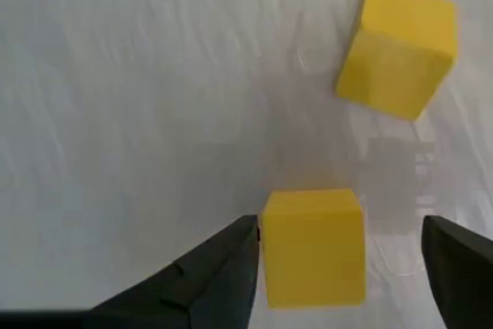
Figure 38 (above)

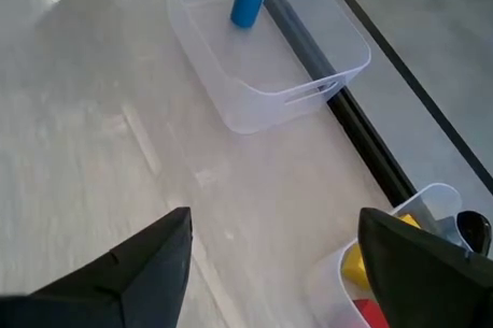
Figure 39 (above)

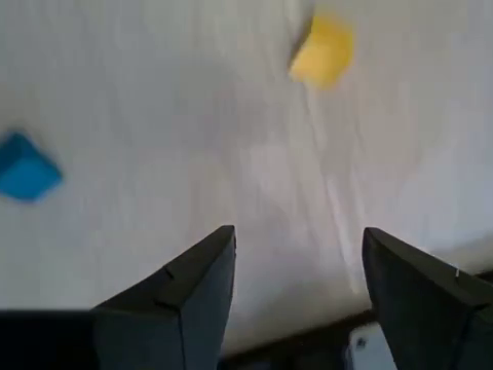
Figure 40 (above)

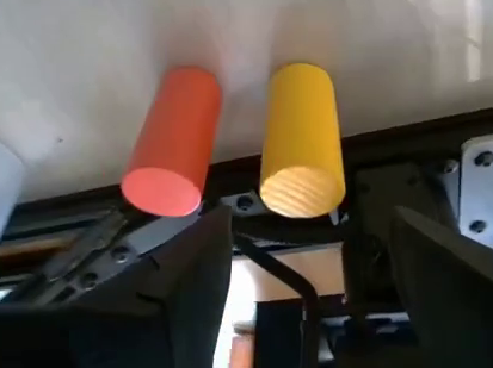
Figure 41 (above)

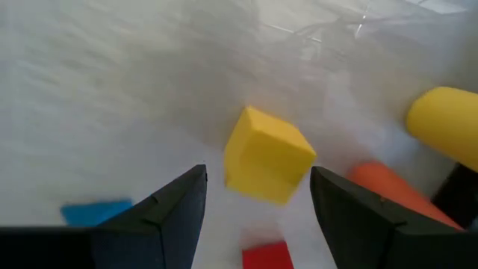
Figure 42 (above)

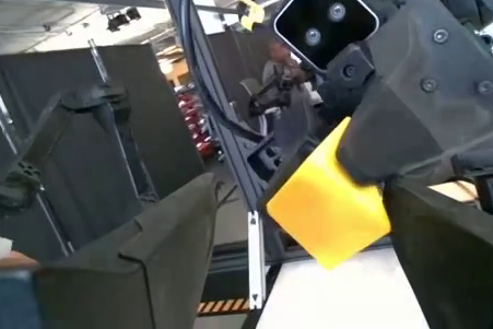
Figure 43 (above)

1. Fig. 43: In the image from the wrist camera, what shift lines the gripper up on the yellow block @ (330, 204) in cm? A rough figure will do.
1 to the right / 0 down
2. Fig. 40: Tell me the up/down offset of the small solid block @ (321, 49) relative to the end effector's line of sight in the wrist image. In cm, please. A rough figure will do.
6 up
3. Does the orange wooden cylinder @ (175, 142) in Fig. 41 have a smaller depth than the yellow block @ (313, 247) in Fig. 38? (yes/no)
no
